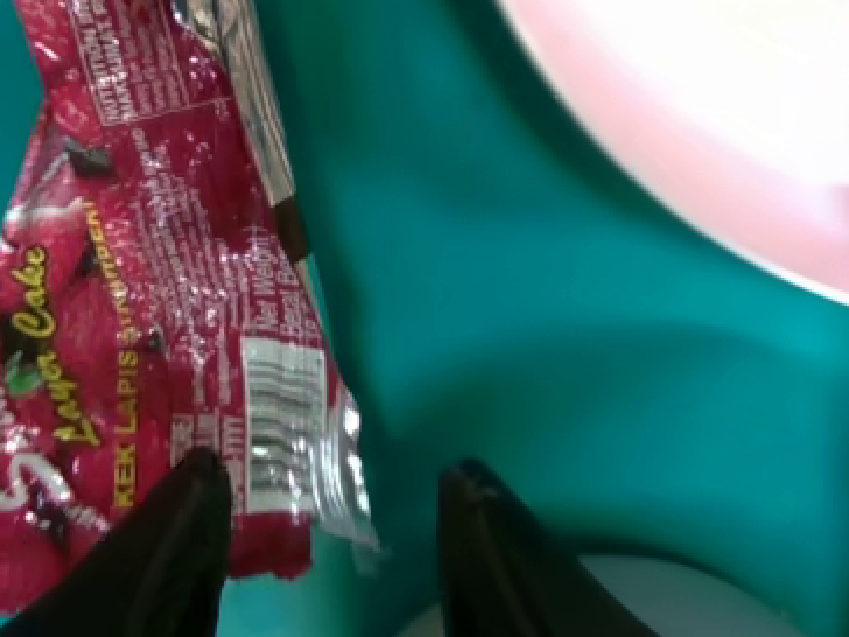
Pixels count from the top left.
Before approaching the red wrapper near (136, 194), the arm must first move 0.030 metres to the left and 0.024 metres up.
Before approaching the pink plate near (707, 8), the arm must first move 0.058 metres to the right and 0.050 metres up.
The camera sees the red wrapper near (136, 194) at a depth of 0.118 metres.
